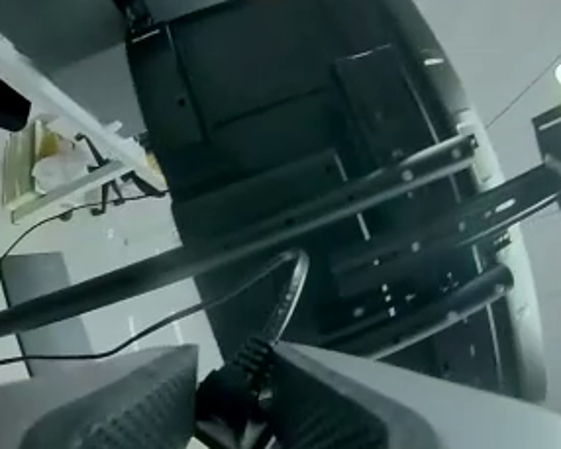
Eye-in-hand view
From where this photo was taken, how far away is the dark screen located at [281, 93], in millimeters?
The dark screen located at [281, 93] is at a depth of 530 millimeters.
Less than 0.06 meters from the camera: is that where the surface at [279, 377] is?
No
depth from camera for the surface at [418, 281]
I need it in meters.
In camera coordinates, the surface at [418, 281] has a depth of 0.47 meters.
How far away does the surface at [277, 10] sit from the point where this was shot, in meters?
The surface at [277, 10] lies at roughly 0.54 meters from the camera.
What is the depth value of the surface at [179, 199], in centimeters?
The range from the camera to the surface at [179, 199] is 49 centimeters.
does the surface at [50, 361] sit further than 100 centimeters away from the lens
No
